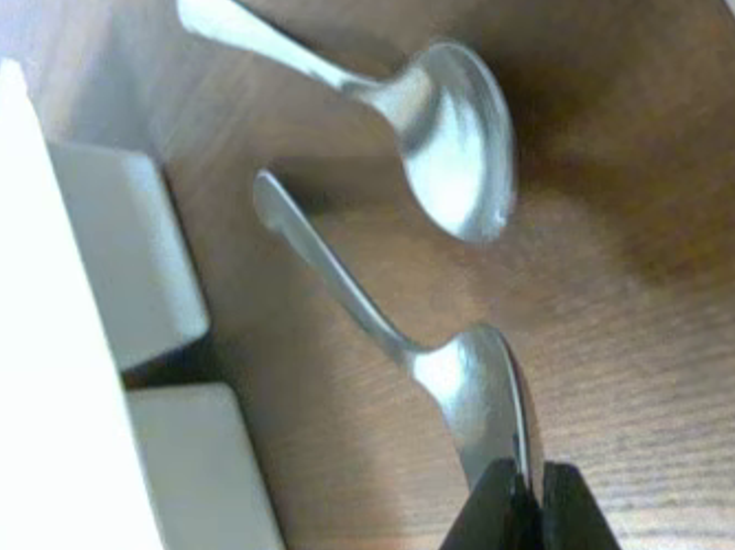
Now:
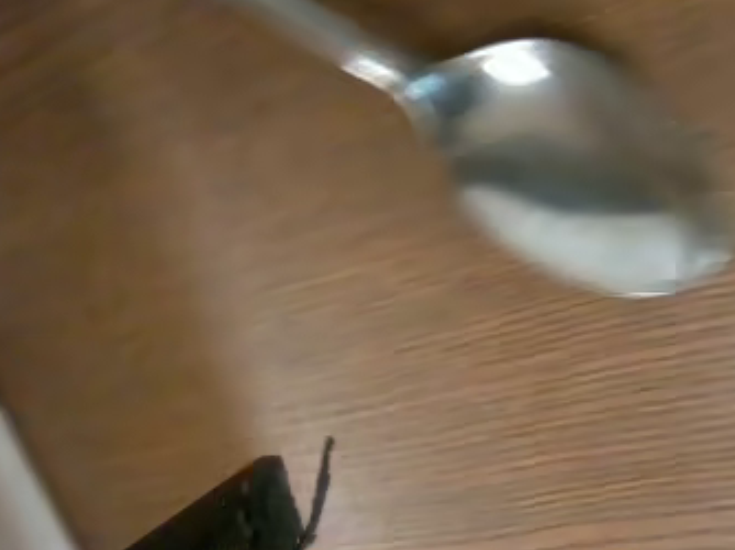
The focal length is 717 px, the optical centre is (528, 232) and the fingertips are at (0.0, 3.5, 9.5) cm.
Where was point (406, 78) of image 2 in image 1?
[377, 95]
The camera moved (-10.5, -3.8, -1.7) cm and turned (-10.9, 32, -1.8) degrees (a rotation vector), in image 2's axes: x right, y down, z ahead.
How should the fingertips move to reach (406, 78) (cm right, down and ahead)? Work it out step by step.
Match in image 1: (377, 95)
Lens distortion: small
With the camera's turn undone = (377, 95) rotated by (10.9, -32, 1.8) degrees = (-189, -155)
Shift in x = -189 − 406 = -595 px
Pixels from centre = -189 − 528 = -717 px
Depth = (focal length × move right − pixels from centre × move ahead) ÷ shift = (717 × (-10.5) − (-717) × (-1.7)) ÷ (-595) = (-7528.5 − 1218.9) ÷ (-595) = -8747.4 ÷ (-595) = 14.7 cm
Right of the camera = (x − centre x) × depth ÷ focal length = (406 − 528) × 14.7 ÷ 717 = -2.5 cm
Down from the camera = (y − centre y) × depth ÷ focal length = (78 − 232) × 14.7 ÷ 717 = -3.2 cm
Offset = (right, down, depth) − fingertips = (-2.5, -3.2, 14.7) − (0.0, 3.5, 9.5) = (-2.5, -6.7, 5.2) cm
Would closing now pinch that exact spot? no
